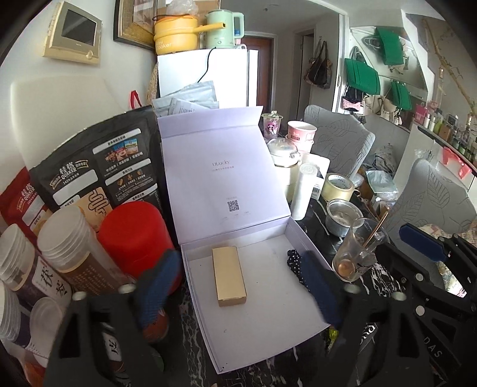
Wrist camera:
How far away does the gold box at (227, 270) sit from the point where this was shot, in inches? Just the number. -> 11.2
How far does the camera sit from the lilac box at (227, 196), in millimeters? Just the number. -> 342
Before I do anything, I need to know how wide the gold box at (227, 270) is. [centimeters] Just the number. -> 4.5
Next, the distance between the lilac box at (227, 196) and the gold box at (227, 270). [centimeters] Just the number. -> 13.5
